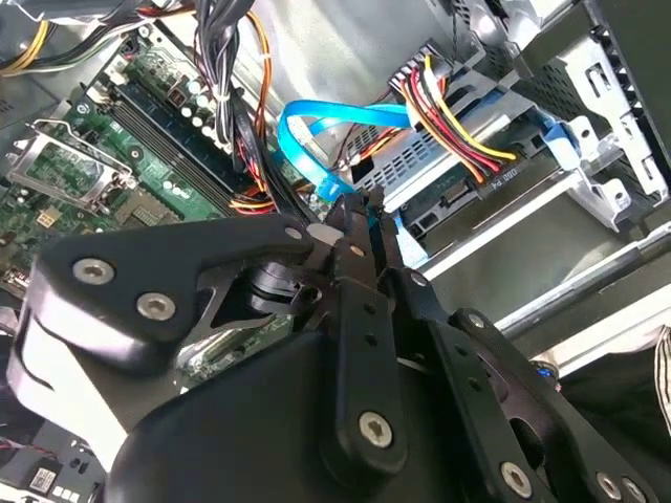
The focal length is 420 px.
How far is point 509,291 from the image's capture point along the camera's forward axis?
23.9 cm

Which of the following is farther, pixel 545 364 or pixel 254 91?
pixel 545 364

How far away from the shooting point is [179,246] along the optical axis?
85 millimetres

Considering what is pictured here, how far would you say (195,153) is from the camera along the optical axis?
28.1 cm

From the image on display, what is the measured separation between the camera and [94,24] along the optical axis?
0.27m

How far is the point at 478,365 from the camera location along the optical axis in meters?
0.09

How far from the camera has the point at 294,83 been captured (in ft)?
0.98

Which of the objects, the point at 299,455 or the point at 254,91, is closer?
the point at 299,455

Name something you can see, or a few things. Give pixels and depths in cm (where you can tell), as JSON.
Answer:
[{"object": "flat blue disk wire", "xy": [326, 119]}, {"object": "black plug", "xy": [502, 176], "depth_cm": 16.6}]

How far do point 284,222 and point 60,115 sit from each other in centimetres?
26.9

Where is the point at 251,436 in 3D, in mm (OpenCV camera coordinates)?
(-12, 27, 60)

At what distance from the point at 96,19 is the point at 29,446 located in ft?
0.89

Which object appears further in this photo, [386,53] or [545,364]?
[545,364]

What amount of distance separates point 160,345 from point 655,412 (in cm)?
86.9

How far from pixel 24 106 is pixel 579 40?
1.018ft

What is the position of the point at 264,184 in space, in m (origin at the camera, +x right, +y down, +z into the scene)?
(-0.043, -0.041, 0.262)

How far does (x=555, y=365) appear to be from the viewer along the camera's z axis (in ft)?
1.48

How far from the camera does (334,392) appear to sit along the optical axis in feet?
0.22
